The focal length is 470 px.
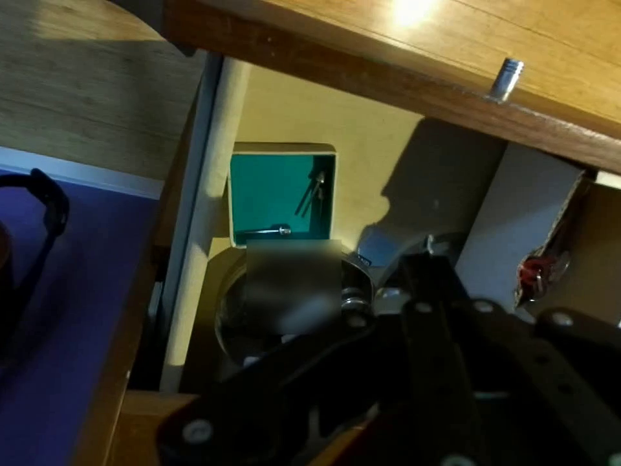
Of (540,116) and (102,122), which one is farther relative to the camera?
(102,122)

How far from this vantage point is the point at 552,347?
0.327 ft

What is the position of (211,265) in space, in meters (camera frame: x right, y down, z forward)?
(-0.071, 0.023, 0.350)

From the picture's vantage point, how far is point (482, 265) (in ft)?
1.105

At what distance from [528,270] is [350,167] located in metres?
0.155

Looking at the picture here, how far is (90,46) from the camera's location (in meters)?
1.142

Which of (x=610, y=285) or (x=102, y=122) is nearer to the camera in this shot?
(x=610, y=285)

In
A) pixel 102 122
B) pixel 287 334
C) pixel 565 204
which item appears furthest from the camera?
pixel 102 122

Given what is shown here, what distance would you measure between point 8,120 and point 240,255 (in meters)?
1.136

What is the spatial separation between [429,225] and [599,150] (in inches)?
5.98

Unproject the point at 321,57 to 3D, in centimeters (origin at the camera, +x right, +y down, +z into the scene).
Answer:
(0.4, -6.8, 18.3)

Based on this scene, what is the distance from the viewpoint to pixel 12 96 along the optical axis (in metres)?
1.182

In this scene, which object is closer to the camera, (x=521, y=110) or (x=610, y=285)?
(x=521, y=110)

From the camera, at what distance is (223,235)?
13.17 inches

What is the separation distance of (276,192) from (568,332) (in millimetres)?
233

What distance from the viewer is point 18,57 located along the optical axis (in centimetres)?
114.4

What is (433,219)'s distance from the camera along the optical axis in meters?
0.357

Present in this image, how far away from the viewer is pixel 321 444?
110mm

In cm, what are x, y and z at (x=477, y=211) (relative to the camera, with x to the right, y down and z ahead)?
(12.9, -1.6, 35.9)

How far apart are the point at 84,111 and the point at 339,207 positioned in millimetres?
1083

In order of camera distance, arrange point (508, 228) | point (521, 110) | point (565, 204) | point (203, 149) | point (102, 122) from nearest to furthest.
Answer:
1. point (521, 110)
2. point (203, 149)
3. point (565, 204)
4. point (508, 228)
5. point (102, 122)

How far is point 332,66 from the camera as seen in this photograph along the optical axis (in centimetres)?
18.5

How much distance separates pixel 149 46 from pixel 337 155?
1.007 m
